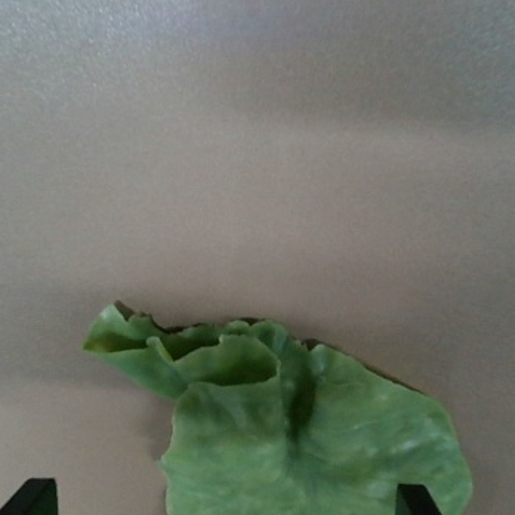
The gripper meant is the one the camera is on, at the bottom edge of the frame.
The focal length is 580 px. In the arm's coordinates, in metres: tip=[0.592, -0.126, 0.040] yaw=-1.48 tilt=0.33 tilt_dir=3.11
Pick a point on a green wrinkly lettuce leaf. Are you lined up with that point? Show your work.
Green wrinkly lettuce leaf: pixel (296, 443)
Spot straight below the gripper: (235, 449)
Offset right in the image ~ 0.021 m
Offset up in the image ~ -0.005 m
Image right, in the arm's axes = (cos(yaw), sin(yaw)) = (cos(-1.48), sin(-1.48)) = (0.091, -0.996)
Image up, in the arm's axes = (-sin(yaw), cos(yaw)) = (0.996, 0.091)
Move = offset right * image right + offset up * image up = 0.021 * (0.091, -0.996) + (-0.005) * (0.996, 0.091) = (-0.003, -0.021) m
Target = tip + move = (0.592, -0.126) + (-0.003, -0.021) = (0.589, -0.147) m
Length of the move = sqrt((-0.003)**2 + (-0.021)**2) = 0.021 m
Lined up (within 0.02 m)? 0.021 >= 0.02, so no
